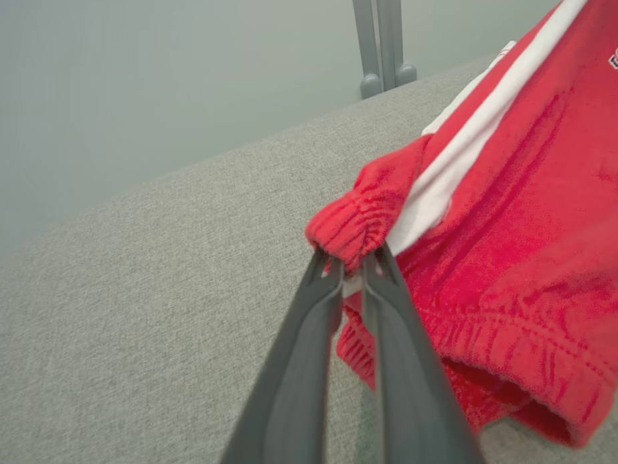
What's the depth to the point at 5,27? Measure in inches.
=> 15.8
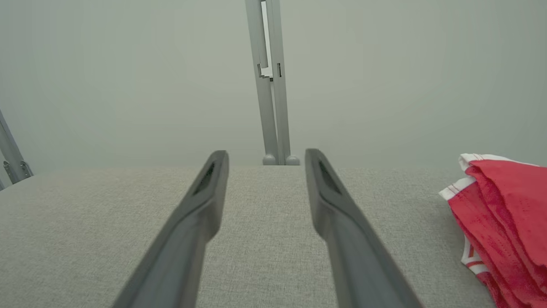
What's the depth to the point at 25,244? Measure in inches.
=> 13.6
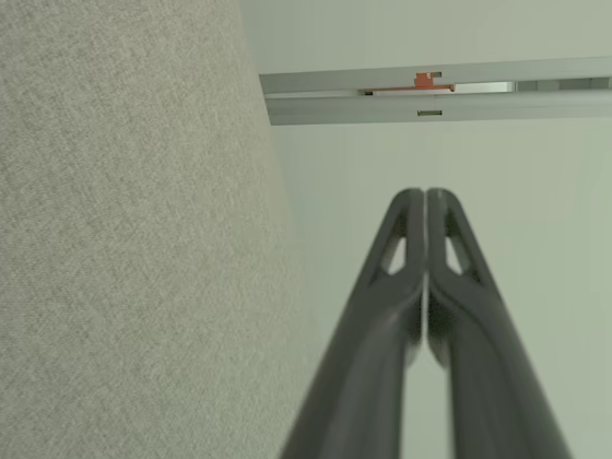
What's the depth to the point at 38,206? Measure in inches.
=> 8.1
